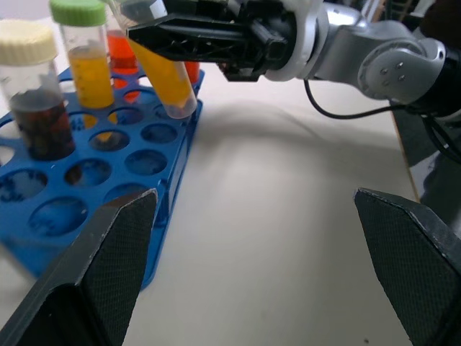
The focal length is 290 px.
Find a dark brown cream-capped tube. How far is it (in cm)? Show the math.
Location: (32, 93)
Edges: (20, 20), (42, 152)
Size in the image = √((42 - 20)² + (152 - 20)²) = 134 px
True size ≈ 7.3 cm
Depth = focal length × true size / size in the image = 290 × 7.3 / 134 = 15.8 cm
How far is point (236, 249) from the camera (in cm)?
20.0
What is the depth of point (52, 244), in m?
0.142
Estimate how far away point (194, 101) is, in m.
0.235
